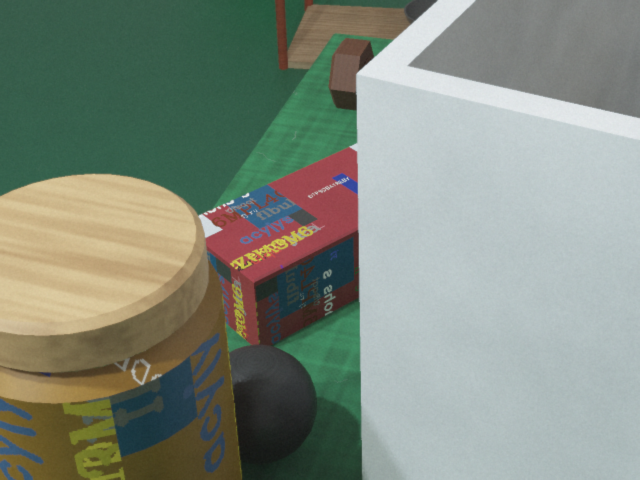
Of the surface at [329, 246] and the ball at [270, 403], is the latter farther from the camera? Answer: no
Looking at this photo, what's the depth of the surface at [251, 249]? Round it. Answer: 43 cm
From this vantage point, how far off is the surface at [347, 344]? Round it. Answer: 43 cm
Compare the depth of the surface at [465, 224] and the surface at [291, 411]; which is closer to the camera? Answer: the surface at [465, 224]
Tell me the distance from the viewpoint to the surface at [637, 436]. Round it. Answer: 27 cm
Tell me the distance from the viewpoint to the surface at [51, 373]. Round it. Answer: 26 cm
